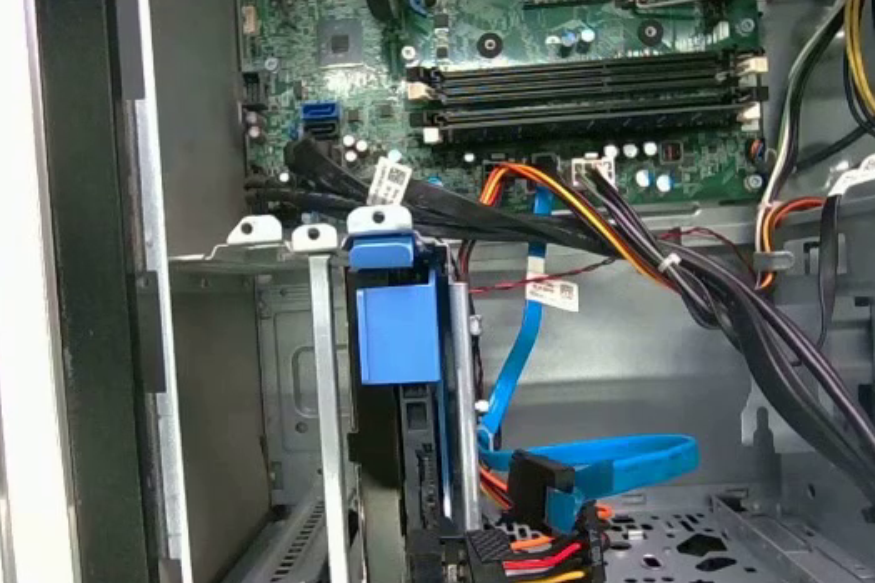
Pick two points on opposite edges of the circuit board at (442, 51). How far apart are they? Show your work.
Physical size ≈ 24.1 cm
Opposite edges: (242, 51), (757, 51)
Size in pixels = 757 - 242 = 515 px
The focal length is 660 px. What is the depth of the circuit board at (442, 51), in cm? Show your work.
Distance = focal length * physical size / size in pixels = 660 * 24.1 / 515 = 30.9 cm
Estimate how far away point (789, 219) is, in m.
0.281
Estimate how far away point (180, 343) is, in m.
0.227
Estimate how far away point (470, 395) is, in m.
0.190
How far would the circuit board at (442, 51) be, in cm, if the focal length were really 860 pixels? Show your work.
Distance = focal length * physical size / size in pixels = 860 * 24.1 / 515 = 40.2 cm
